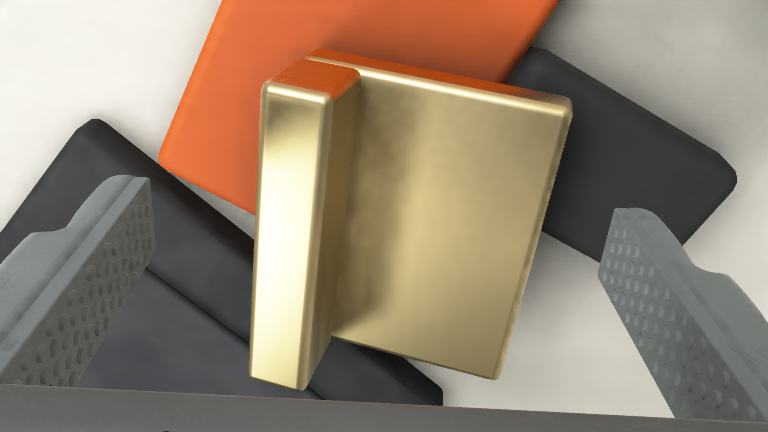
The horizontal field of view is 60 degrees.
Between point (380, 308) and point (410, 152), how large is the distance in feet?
0.19

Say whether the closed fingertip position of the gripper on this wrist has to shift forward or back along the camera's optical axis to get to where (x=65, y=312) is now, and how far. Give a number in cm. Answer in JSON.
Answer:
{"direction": "back", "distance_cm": 4.9}

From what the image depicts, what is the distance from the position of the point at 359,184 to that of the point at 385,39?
0.04 metres

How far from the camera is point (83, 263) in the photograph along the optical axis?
12.2 cm

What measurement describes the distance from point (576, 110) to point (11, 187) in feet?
0.69

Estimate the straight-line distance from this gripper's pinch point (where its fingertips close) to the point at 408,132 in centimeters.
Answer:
4.4

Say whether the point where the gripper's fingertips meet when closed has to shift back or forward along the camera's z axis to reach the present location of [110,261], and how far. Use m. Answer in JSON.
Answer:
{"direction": "back", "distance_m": 0.030}

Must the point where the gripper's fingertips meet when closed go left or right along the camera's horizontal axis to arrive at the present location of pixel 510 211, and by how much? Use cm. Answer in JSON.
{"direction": "right", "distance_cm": 3.8}

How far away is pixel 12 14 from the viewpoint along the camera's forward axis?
0.23 m

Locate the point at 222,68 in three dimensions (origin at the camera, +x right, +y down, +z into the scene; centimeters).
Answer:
(-5.1, -4.7, 21.3)

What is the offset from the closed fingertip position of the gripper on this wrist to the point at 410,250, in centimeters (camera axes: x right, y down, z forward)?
(0.9, 0.8, 5.0)

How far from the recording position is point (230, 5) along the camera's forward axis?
204 millimetres

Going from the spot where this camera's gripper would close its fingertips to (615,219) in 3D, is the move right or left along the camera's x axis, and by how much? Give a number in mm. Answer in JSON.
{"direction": "right", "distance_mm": 56}

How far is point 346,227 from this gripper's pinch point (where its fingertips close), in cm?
5.4

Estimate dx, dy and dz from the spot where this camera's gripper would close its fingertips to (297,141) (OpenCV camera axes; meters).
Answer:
(-0.022, -0.022, 0.009)

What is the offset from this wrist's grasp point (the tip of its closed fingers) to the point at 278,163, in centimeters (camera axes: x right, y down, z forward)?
(-2.8, -1.7, 1.4)

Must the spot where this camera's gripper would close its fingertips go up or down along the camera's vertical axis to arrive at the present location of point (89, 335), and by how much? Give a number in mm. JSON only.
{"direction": "down", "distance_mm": 19}

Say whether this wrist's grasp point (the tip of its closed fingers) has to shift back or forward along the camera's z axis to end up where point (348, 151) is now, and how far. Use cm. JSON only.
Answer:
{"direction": "forward", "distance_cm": 3.1}

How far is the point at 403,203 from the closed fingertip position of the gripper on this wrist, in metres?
0.04

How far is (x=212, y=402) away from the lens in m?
0.07
